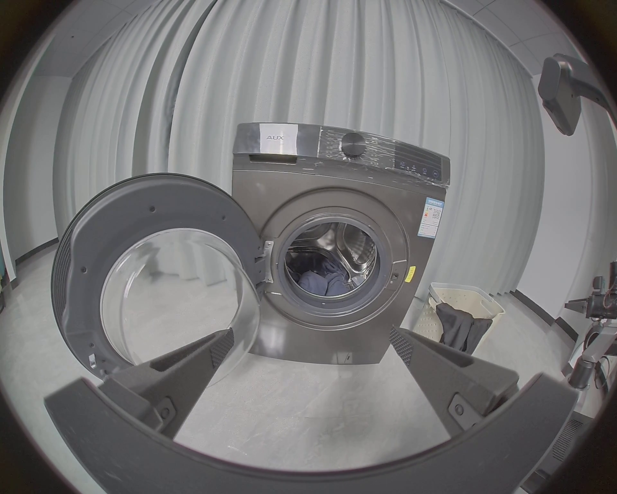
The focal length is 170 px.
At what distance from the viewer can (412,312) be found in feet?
3.222

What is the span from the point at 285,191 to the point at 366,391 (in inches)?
30.40

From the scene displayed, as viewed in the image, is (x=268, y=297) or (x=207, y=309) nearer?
(x=268, y=297)

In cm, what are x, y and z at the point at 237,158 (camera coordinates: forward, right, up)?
(37.3, -17.8, 22.2)

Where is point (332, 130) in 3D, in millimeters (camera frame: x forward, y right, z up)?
(347, 57, 276)

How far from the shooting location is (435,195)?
377 millimetres

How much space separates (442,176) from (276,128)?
448mm

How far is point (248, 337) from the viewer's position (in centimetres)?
31.5

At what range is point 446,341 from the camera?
18.03 inches

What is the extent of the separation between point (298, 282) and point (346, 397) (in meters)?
0.507

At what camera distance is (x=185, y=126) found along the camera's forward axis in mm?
720

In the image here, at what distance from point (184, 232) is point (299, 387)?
2.144ft

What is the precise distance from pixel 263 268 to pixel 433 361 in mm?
412

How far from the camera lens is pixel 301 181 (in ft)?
1.272

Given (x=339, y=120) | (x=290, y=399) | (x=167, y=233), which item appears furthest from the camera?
(x=339, y=120)

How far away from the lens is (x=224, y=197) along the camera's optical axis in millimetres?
283

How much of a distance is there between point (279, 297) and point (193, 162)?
90.1cm

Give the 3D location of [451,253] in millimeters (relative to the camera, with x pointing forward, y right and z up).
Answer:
(1002, 1060, -58)

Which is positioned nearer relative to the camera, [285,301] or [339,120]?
[285,301]

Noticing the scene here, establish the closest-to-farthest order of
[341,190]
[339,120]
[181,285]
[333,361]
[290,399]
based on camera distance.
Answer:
[341,190] < [290,399] < [333,361] < [339,120] < [181,285]

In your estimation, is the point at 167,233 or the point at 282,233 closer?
the point at 167,233

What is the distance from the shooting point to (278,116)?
0.733m

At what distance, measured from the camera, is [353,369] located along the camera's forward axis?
1.984 feet
